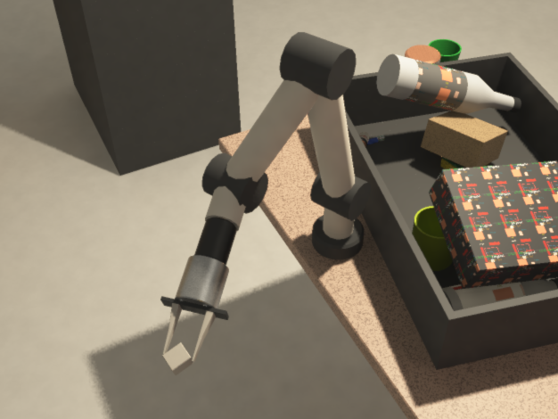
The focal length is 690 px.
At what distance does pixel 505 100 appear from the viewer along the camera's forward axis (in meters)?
1.35

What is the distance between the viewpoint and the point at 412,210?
125.5 centimetres

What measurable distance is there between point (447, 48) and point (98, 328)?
1.22 meters

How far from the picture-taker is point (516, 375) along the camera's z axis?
3.308ft

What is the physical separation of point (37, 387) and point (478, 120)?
132.2 centimetres

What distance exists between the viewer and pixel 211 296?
3.035 feet

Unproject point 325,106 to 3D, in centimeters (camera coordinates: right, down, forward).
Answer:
(6.2, -13.6, 91.3)

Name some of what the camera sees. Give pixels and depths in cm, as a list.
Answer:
- box (512, 224): 101.5 cm
- block (177, 358): 89.5 cm
- bottle (439, 86): 125.9 cm

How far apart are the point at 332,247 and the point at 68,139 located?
175.5 cm

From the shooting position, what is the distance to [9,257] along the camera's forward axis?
219.1cm

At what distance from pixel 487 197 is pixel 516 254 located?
3.85 inches

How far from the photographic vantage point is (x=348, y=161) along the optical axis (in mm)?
1032

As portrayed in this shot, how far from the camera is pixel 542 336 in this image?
1024 millimetres

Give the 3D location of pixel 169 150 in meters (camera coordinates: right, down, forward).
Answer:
(-0.395, -0.214, 2.495)

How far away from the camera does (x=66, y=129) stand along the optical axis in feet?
8.77
